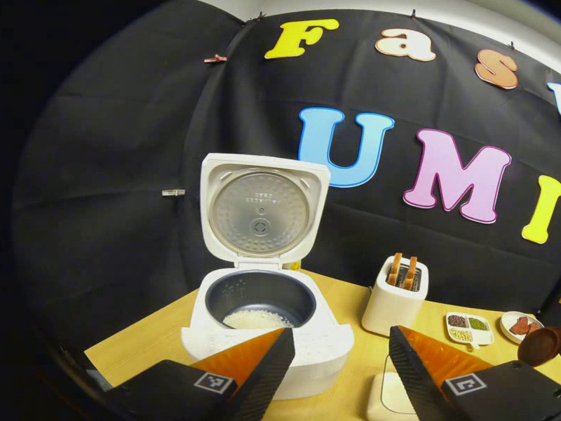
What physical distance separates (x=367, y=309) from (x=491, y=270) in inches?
19.78

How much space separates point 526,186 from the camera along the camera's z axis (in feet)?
1.28

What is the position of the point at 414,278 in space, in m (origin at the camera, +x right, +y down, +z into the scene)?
(0.310, 0.181, 0.435)

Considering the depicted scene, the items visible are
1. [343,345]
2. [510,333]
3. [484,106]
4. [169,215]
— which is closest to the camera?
[343,345]

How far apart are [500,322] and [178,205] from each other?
129.5 cm

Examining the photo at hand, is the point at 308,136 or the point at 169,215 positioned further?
the point at 169,215

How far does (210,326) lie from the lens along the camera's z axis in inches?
11.34

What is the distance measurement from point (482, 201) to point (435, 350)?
69.1cm

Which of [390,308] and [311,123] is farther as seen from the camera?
[311,123]

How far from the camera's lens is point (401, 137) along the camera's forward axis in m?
0.60

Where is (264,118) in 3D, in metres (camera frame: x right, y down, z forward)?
(-0.083, -0.404, 0.811)

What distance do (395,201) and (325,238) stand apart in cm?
27.8

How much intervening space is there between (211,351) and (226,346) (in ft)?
0.07

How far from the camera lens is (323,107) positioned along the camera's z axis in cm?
70.6

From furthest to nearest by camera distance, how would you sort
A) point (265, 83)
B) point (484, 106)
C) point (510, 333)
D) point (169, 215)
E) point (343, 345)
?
point (169, 215) > point (265, 83) > point (484, 106) > point (510, 333) > point (343, 345)

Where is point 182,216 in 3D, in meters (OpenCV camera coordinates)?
(-0.439, 0.020, 0.933)

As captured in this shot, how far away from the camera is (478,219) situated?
498 mm

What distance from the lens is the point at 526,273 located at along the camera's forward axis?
395mm

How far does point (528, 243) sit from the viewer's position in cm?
39.5

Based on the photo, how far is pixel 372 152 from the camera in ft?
2.14

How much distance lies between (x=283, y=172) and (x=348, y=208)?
38.9 centimetres

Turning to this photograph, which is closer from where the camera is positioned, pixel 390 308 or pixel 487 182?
pixel 390 308

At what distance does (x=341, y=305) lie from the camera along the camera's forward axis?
1.813 feet
